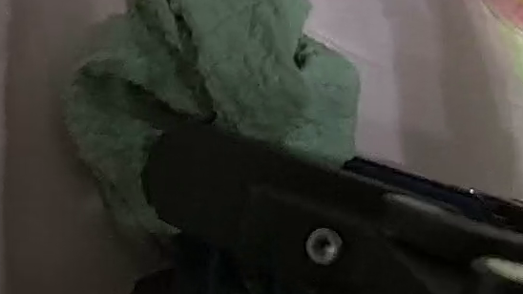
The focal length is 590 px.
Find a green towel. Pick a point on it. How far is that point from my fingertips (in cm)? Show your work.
Where the fingertips would meet: at (257, 235), depth ≈ 13.1 cm
Green towel: at (211, 41), depth ≈ 10.8 cm
Ahead = object depth − fingertip depth = 10.8 − 13.1 = -2.3 cm
Right of the fingertips ≈ -0.8 cm
Down from the fingertips ≈ -4.2 cm
Straight-line distance = √(ahead² + right² + down²) = √((-2.3)² + (-0.8)² + (-4.2)²) = 4.9 cm
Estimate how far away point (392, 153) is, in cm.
16.1
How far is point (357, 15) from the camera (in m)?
0.171
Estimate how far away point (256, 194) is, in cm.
8.3
